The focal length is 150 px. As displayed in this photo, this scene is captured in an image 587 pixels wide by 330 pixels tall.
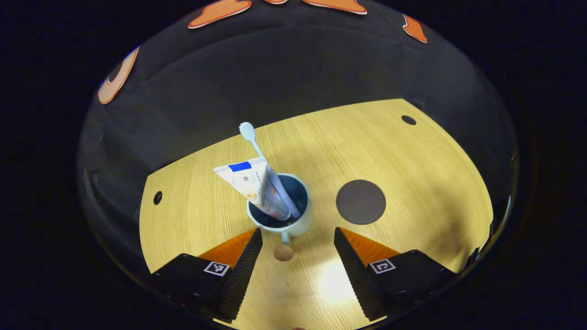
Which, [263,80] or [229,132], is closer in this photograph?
[263,80]

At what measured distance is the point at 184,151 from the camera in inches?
15.56

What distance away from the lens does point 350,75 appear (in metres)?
0.311

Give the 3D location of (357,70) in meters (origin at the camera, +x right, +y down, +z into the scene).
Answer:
(0.180, -0.314, 0.295)

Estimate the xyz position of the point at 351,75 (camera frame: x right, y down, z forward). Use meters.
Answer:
(0.163, -0.297, 0.311)

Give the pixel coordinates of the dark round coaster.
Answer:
[361,201]

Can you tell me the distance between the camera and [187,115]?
28.7 cm

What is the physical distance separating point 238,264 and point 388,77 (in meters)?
0.605

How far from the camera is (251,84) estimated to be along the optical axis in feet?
0.914

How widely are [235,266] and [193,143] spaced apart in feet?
1.484

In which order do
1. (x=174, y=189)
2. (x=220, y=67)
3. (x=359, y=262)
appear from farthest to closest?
(x=174, y=189) > (x=220, y=67) > (x=359, y=262)

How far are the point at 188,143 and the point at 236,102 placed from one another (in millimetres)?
224

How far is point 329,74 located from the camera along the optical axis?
309mm

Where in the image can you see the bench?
[412,151]

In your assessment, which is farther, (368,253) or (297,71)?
(297,71)

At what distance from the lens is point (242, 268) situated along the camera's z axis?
7.0 centimetres

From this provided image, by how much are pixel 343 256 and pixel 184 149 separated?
0.523 meters

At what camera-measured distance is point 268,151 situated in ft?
1.244

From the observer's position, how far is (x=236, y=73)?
23.7 centimetres

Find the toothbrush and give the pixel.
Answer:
(279, 187)
